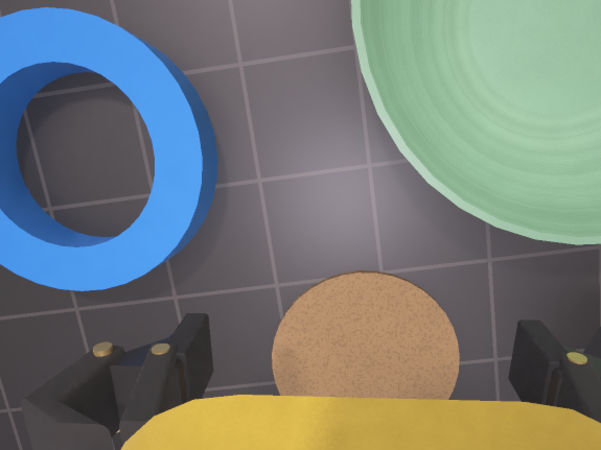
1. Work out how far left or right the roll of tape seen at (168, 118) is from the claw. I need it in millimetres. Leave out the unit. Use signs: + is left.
77
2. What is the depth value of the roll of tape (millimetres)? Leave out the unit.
184
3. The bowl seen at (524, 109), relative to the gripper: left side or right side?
right
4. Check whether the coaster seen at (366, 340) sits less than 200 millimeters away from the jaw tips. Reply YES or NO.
YES.
